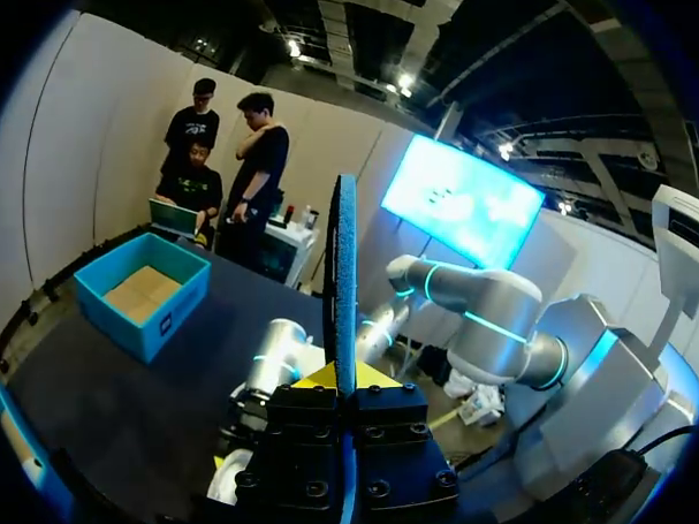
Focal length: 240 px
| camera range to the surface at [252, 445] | 0.35 metres |
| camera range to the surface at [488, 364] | 0.31 metres |
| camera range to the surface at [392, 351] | 2.30 metres |
